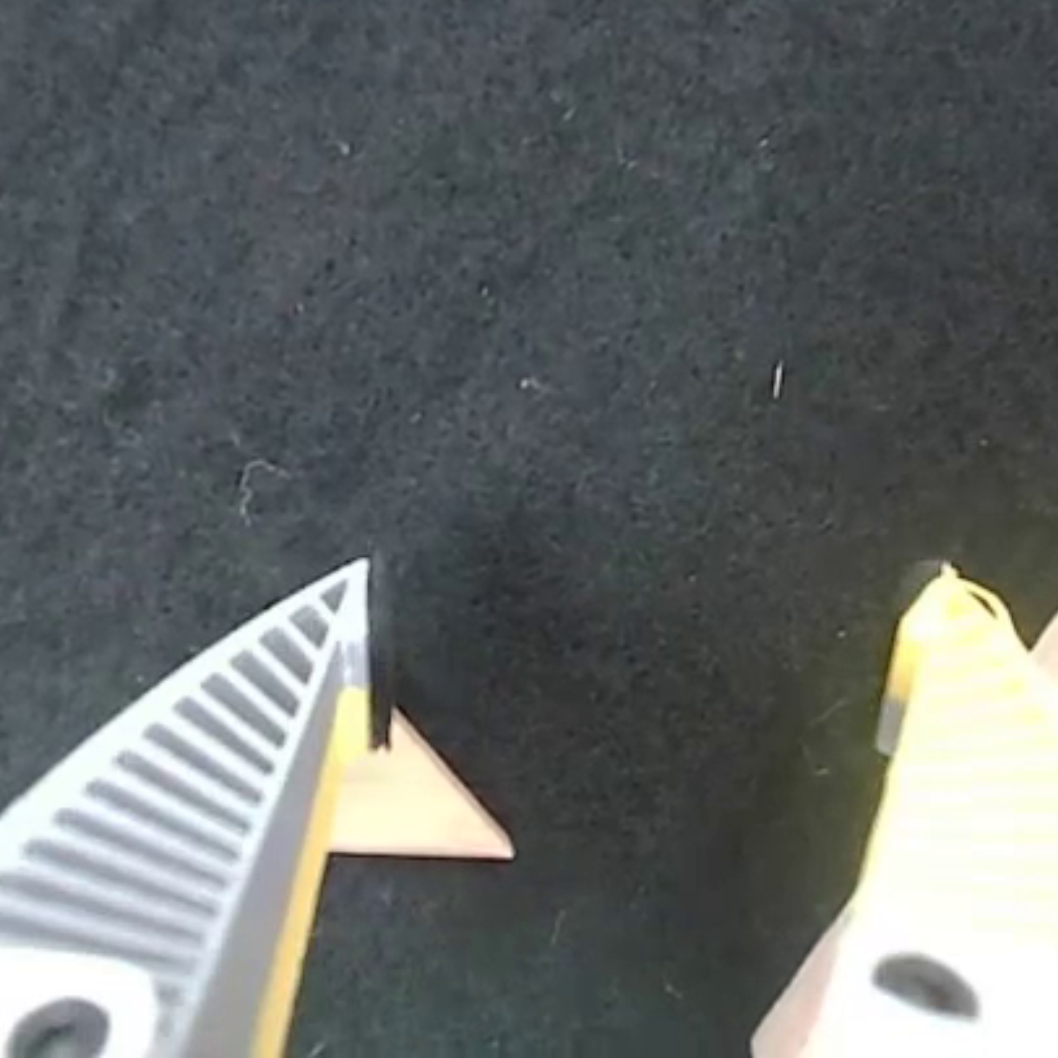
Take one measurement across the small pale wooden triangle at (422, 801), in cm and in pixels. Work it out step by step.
Real size ~ 1.4 cm
Edges: (421, 857), (425, 745)
Size in pixels = sqrt((425 - 421)**2 + (857 - 745)**2) = 112 px
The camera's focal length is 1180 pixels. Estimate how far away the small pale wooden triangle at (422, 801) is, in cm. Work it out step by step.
Distance = focal length * real size / size in pixels = 1180 * 1.4 / 112 = 14.8 cm
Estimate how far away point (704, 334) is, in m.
0.150
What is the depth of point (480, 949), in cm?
15.0
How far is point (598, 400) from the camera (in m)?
0.149
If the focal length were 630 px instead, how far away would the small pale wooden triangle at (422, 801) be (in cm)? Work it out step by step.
Distance = focal length * real size / size in pixels = 630 * 1.4 / 112 = 7.9 cm
